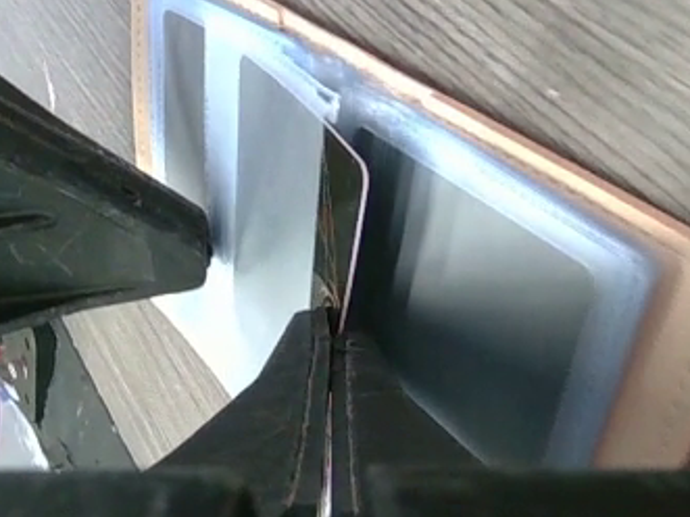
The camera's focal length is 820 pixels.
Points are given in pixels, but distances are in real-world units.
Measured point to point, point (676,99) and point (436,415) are seven centimetres apart.
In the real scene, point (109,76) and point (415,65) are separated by fourteen centimetres, point to point.
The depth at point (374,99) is fourteen centimetres.
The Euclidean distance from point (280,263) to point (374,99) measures five centimetres.
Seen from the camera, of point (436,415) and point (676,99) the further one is point (436,415).
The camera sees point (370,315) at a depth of fifteen centimetres.
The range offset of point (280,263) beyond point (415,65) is four centimetres.
